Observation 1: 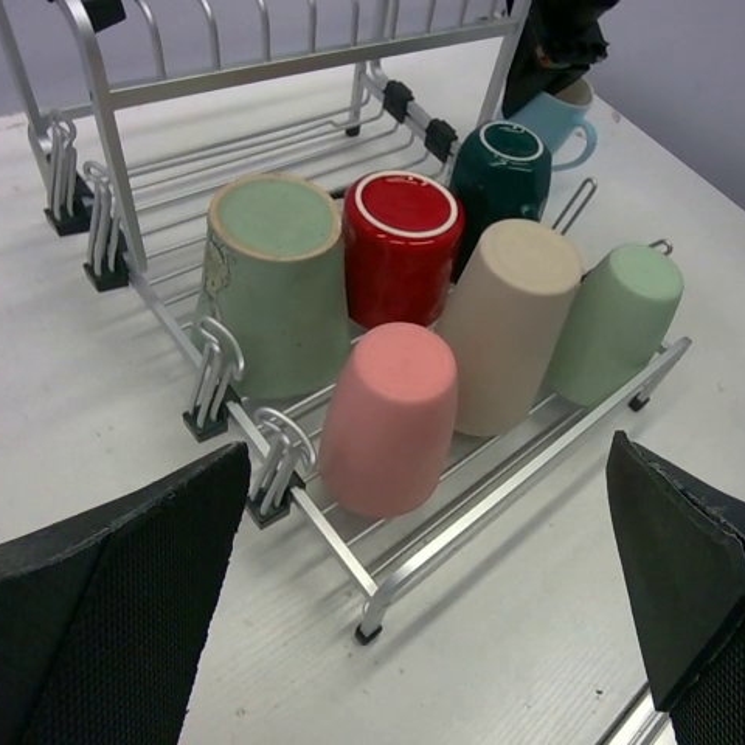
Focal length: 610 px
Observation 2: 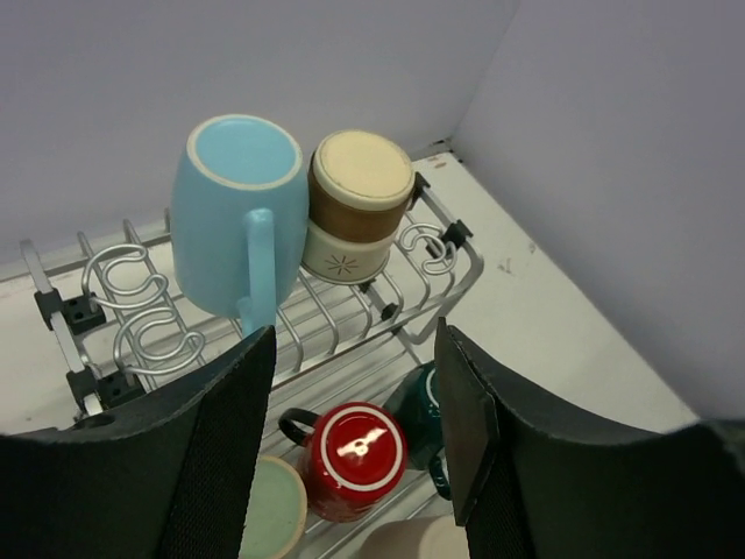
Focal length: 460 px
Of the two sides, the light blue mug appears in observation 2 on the left.
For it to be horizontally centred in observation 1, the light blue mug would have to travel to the left.
